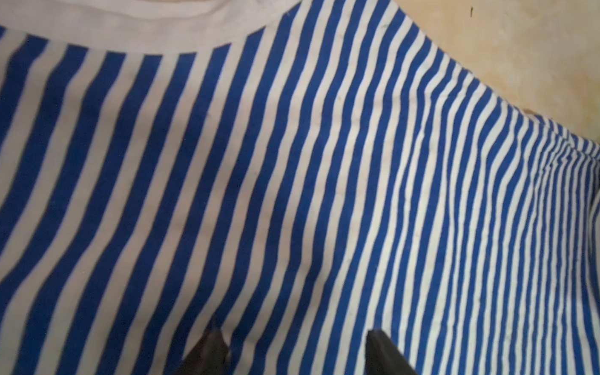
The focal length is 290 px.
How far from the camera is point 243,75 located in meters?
0.114

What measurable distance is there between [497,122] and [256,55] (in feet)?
0.487

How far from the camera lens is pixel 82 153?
0.291 feet

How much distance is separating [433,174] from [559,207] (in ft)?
0.373

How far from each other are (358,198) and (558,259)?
0.513 ft

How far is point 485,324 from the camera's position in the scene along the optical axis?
0.157 metres

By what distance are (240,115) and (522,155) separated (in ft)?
0.581

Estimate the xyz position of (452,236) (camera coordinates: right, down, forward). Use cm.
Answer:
(7.9, 2.4, 15.2)

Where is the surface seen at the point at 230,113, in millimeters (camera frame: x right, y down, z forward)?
(-27, -27, 110)

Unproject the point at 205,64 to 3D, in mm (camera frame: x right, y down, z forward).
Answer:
(-36, -44, 107)

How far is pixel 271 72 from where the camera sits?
0.118 metres

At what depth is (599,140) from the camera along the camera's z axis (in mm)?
228

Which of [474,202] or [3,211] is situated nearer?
[3,211]

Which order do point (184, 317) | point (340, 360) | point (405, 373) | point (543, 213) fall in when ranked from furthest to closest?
point (543, 213) → point (340, 360) → point (184, 317) → point (405, 373)

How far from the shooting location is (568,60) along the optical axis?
221 mm

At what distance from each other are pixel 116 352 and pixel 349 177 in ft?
0.340

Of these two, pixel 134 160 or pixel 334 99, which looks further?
pixel 334 99

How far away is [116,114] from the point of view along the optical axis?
0.307ft

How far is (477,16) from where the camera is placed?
17.9cm

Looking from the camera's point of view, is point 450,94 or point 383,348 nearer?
point 383,348

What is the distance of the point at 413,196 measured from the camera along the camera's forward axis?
144mm

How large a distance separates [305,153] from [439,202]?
78mm

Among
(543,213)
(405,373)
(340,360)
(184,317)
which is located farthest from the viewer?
(543,213)
